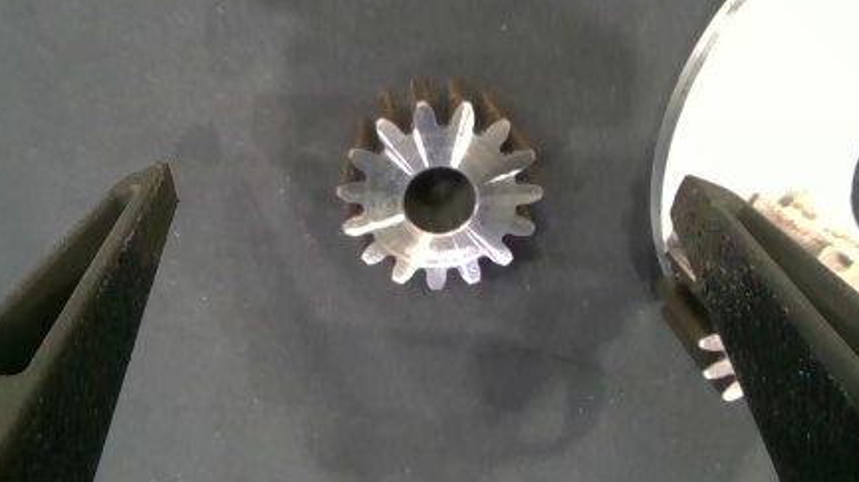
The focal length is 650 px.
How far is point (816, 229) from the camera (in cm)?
13.7
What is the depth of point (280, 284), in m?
0.169
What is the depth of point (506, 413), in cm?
18.5
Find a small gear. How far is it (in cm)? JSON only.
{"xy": [439, 193], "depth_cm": 13.8}
